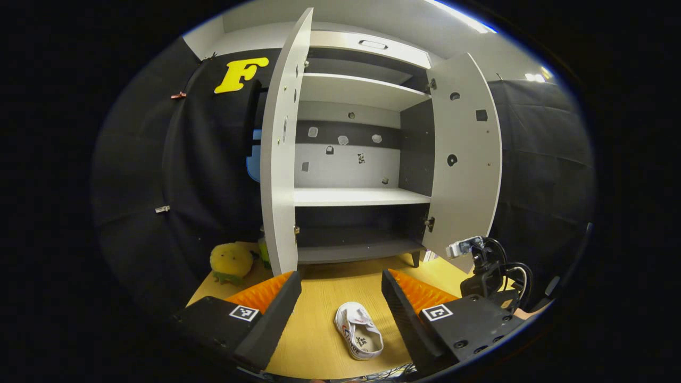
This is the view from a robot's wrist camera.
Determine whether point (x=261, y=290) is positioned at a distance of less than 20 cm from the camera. yes
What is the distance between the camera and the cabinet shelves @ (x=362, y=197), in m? The camera is 0.531 m from the cabinet shelves @ (x=362, y=197).
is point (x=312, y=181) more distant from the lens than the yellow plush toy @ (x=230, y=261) yes
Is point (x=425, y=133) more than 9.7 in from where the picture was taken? yes
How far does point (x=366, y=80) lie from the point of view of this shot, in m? Maybe 0.452 m.
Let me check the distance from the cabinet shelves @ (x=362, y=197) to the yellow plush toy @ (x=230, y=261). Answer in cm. 51.1 cm or so.
